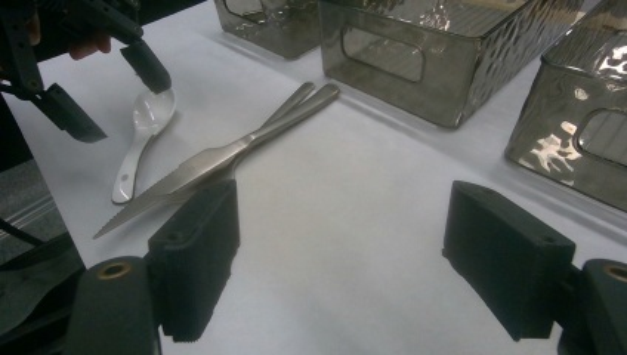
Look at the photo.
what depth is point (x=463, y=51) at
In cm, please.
Approximately 21.2cm.

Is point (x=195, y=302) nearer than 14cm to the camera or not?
Yes.

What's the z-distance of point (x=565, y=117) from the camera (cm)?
Approximately 18.5cm.

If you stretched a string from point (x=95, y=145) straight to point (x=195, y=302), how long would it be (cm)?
Approximately 29.1cm.

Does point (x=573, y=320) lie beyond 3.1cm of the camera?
Yes.

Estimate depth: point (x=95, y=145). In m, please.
Approximately 0.294m.

